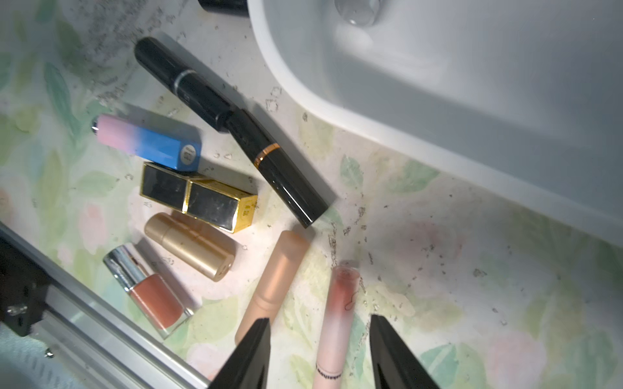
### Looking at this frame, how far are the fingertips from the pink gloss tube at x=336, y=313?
0.045 m

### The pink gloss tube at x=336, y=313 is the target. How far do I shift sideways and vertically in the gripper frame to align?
0.013 m right; 0.031 m down

